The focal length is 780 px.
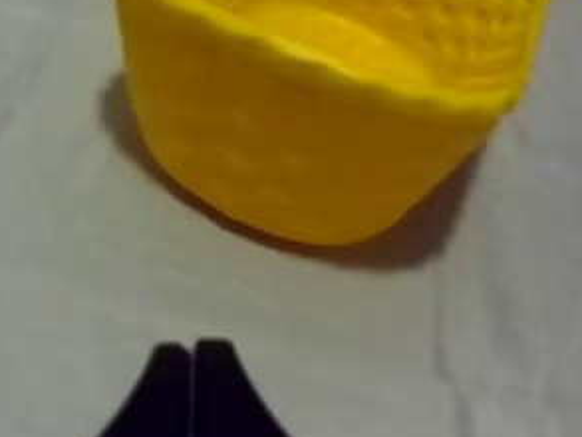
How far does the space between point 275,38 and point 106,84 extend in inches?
6.17

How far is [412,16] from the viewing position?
0.46 meters

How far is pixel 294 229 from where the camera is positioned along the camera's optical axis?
13.32 inches

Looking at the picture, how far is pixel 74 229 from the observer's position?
32.5cm

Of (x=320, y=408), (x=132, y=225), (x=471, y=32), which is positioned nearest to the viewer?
(x=320, y=408)

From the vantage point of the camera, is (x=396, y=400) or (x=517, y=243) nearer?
(x=396, y=400)

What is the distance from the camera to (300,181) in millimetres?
313

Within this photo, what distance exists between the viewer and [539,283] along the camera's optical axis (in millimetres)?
374

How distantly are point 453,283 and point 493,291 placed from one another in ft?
0.07

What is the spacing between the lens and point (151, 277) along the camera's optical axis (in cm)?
32.0

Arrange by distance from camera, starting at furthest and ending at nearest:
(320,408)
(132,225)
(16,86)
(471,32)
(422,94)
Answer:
(471,32) > (16,86) > (132,225) > (320,408) > (422,94)

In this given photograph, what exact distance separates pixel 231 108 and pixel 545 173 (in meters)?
0.22

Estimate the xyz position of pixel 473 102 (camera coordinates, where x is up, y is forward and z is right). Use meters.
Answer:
(0.042, 0.273, 0.067)

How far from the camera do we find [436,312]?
0.34 meters

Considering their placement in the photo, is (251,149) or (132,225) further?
(132,225)

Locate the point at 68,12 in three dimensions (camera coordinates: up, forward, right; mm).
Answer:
(120, 425, -128)

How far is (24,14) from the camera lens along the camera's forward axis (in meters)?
0.42

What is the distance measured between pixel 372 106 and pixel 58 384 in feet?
0.51

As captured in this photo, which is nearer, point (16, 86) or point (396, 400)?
point (396, 400)

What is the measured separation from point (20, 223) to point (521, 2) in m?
0.28

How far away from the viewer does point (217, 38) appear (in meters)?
0.27

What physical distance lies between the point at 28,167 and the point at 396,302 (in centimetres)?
17.8

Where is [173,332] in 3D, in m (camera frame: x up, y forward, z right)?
(-0.046, 0.305, -0.047)
